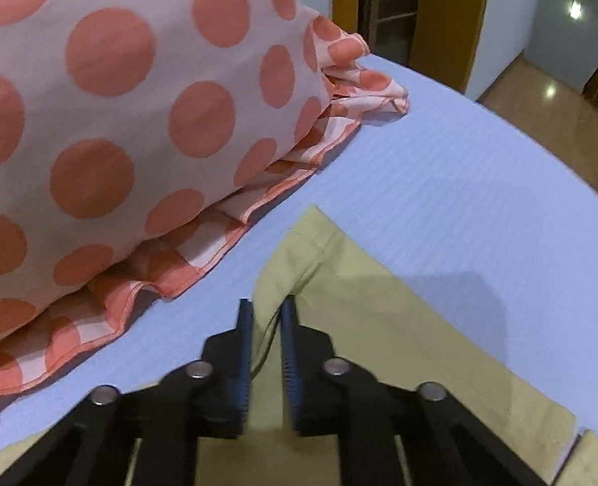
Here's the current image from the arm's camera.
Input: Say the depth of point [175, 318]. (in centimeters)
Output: It's 12.3 cm away.
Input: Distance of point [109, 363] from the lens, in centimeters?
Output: Somewhere near 10.9 cm.
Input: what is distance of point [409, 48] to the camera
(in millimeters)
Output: Its depth is about 1222 mm.
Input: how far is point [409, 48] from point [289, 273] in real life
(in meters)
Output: It comes to 1.536 m.
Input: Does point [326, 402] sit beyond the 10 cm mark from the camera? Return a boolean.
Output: False
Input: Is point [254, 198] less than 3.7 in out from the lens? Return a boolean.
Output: False
